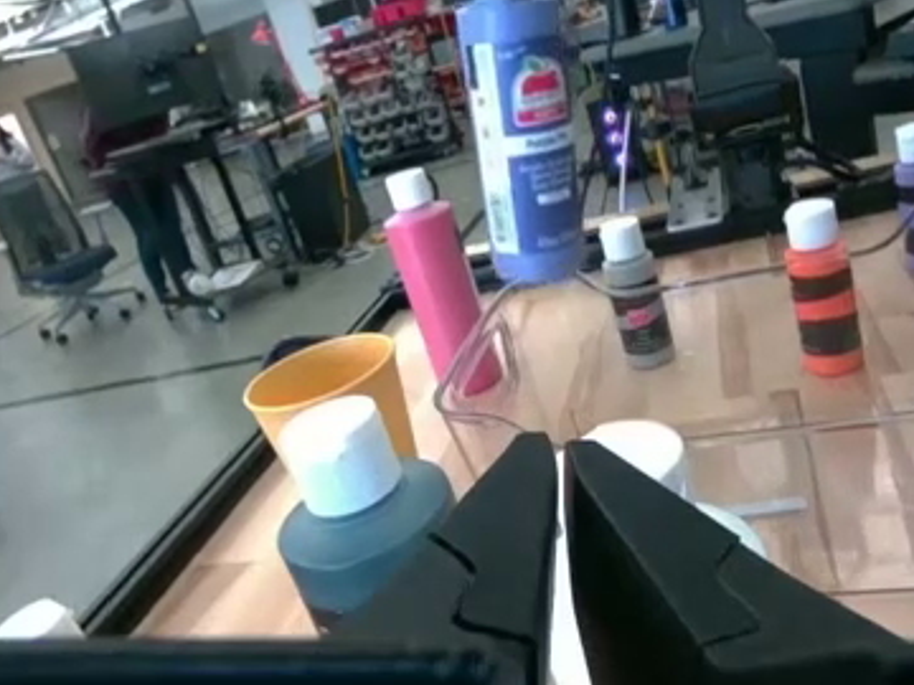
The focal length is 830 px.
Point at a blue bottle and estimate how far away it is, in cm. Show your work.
Position in the image: (516, 54)
Opposite edges: (470, 116), (568, 102)
Size in the image = sqrt((568 - 470)^2 + (116 - 102)^2) = 99 px
Physical size ≈ 4.3 cm
Distance from the camera = focal length * physical size / size in the image = 830 * 4.3 / 99 = 36.1 cm
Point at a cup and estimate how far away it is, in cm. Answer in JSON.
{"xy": [275, 391], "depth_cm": 43.8}
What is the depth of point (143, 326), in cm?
333.4
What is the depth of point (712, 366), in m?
0.48
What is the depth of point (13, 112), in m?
4.53
